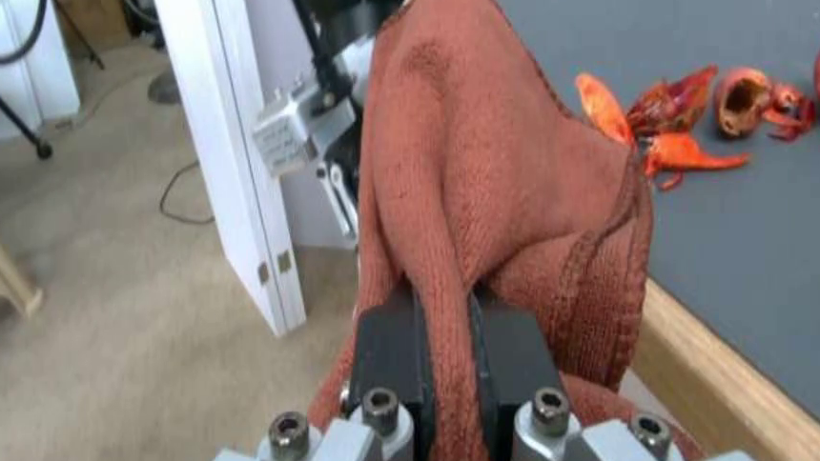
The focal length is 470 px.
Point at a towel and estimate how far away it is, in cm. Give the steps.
Position in the image: (492, 188)
Edges: (359, 287), (644, 292)
Size in pixels = √((644 − 359)² + (292 − 287)²) = 285 px
Real size ≈ 8.0 cm
Distance from the camera = focal length × real size ÷ size in pixels = 470 × 8.0 ÷ 285 = 13.2 cm
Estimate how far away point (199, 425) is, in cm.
114.5
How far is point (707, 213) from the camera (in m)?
0.214
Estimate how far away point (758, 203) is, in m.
0.217
